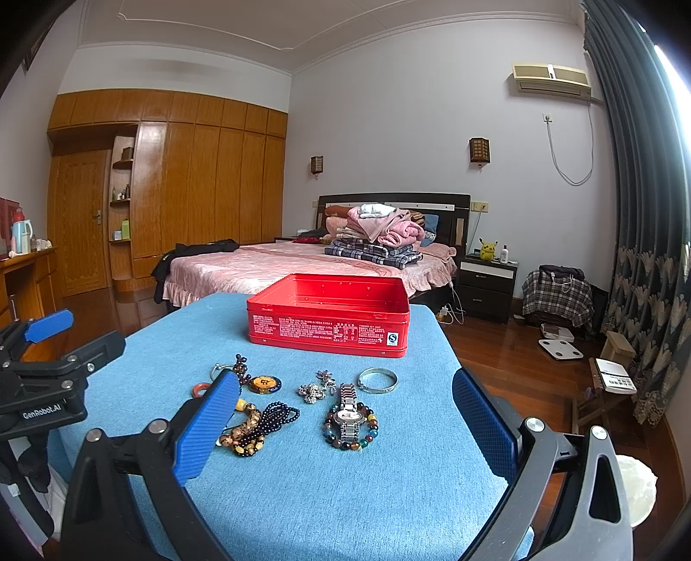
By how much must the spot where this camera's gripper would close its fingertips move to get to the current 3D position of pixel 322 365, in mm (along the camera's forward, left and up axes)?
(211, 31, -57)

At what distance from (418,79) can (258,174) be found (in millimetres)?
2514

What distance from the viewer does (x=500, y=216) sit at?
202.3 centimetres

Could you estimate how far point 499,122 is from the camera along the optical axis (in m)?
1.775

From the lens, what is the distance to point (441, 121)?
214.3 centimetres

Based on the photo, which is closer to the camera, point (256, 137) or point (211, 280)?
point (211, 280)

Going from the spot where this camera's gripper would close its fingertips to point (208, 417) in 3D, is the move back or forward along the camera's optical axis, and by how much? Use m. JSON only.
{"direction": "back", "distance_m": 0.054}

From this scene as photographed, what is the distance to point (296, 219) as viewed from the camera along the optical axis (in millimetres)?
3728

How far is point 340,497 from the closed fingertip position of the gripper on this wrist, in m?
0.111

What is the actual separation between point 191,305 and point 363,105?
3.190 m

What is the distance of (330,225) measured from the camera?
6.966ft

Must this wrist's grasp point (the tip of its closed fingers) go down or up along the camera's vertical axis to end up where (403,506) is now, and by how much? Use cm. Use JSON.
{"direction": "down", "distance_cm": 11.3}

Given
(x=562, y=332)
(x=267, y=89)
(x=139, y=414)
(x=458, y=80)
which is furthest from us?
(x=267, y=89)

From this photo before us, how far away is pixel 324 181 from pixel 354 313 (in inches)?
129.91

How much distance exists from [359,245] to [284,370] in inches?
54.97

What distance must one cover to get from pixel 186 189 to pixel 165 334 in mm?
3100

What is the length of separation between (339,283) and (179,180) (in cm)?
312.2

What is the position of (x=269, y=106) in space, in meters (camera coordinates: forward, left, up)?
(3.185, 1.161, 2.872)

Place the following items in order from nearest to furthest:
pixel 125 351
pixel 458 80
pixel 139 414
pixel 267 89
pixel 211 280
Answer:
1. pixel 139 414
2. pixel 125 351
3. pixel 211 280
4. pixel 458 80
5. pixel 267 89

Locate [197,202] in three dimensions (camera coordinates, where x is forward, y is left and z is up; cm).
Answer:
(281.5, 185.9, 115.2)

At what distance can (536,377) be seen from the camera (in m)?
1.085

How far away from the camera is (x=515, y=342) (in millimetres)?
1500

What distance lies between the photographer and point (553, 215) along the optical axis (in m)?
1.692

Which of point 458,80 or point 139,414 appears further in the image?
point 458,80

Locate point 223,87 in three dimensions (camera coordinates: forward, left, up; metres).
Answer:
(2.526, 1.678, 2.853)

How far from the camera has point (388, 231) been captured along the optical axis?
1.500 meters

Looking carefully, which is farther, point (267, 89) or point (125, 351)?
point (267, 89)
